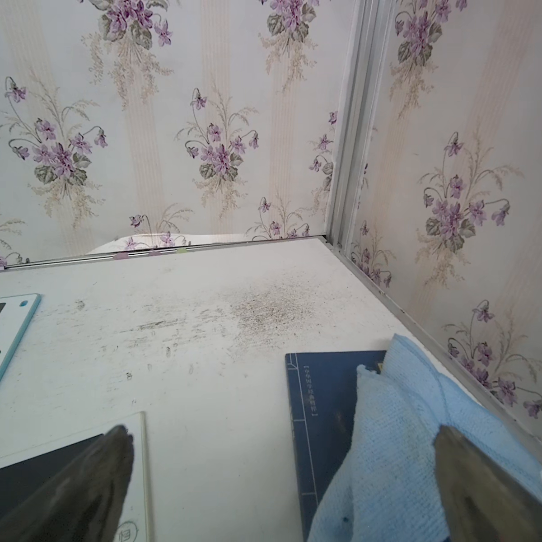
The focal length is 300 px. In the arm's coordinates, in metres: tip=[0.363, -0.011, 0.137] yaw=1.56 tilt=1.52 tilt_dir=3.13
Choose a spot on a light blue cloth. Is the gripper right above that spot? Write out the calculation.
Light blue cloth: pixel (394, 423)
Where the gripper would land: below the image
Error right in the image ≈ 0.077 m
Error up in the image ≈ 0.063 m
Image right, in the arm's axes = (cos(yaw), sin(yaw)) = (cos(1.56), sin(1.56)) = (0.011, 1.000)
Image up, in the arm's axes = (-sin(yaw), cos(yaw)) = (-1.000, 0.011)
Move = error right × image right + error up × image up = 0.077 × (0.011, 1.000) + 0.063 × (-1.000, 0.011) = (-0.062, 0.078) m
Target = tip + move = (0.363, -0.011) + (-0.062, 0.078) = (0.301, 0.067) m
Distance to move = √((-0.062)² + 0.078²) = 0.100 m
Lined up (within 0.02 m)? 0.100 ≥ 0.02, so no
